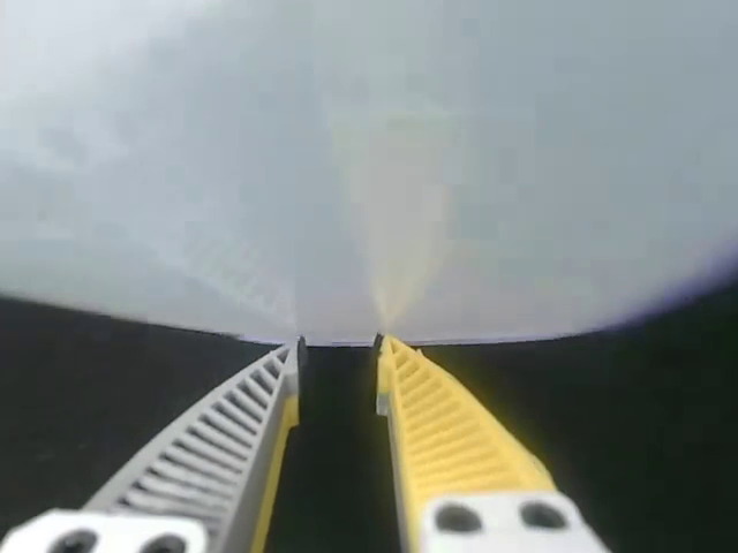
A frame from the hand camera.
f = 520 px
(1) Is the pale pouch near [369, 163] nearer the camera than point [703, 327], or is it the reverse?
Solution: The pale pouch near [369, 163]
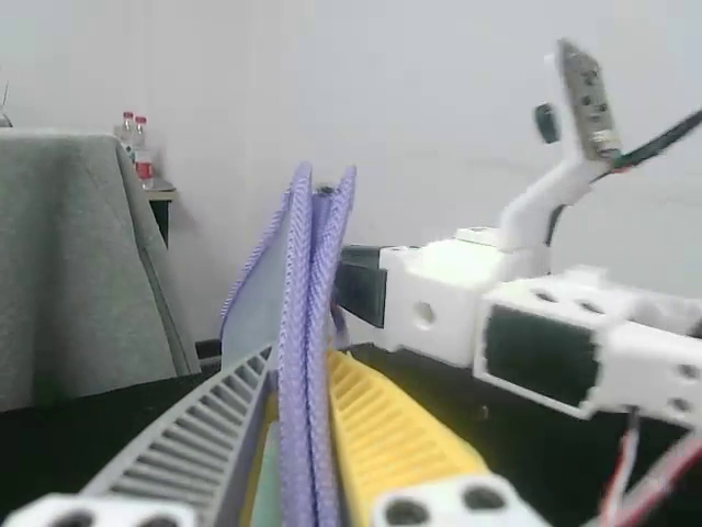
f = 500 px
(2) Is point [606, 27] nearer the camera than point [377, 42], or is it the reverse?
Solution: Point [606, 27]
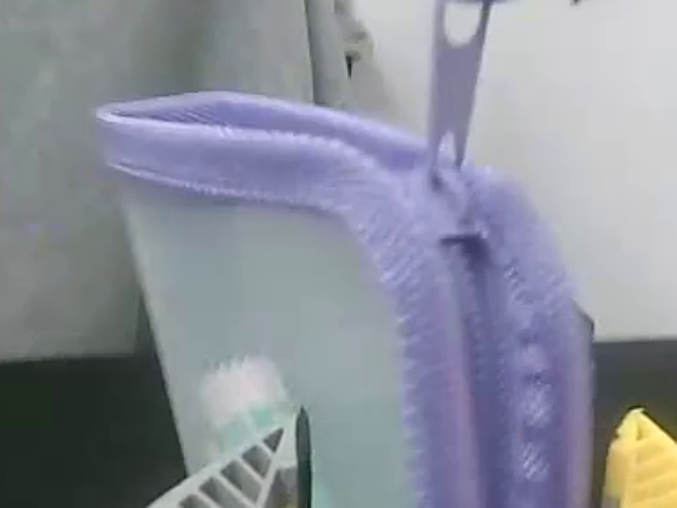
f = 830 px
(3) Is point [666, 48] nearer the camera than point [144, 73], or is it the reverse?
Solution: Point [144, 73]
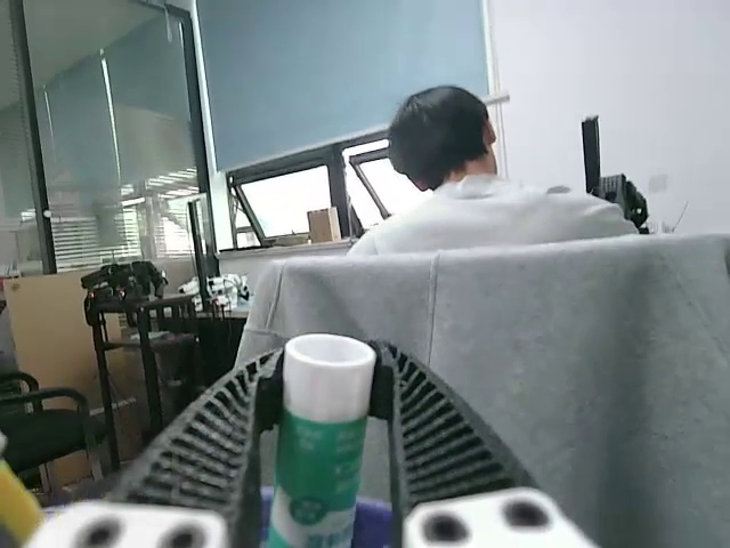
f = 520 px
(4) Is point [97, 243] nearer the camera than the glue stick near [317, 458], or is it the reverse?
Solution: The glue stick near [317, 458]
